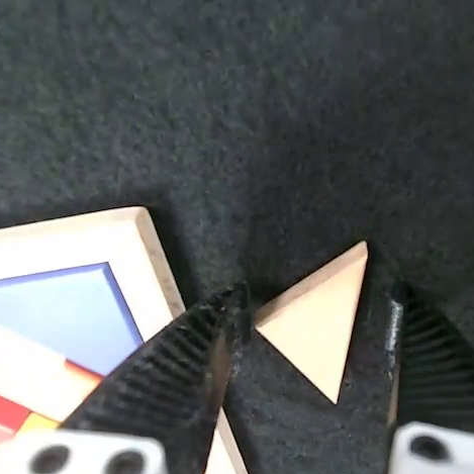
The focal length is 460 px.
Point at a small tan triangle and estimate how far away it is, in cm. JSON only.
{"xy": [318, 321], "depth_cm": 11.8}
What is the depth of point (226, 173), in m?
0.107
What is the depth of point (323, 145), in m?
0.102
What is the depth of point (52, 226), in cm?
11.2
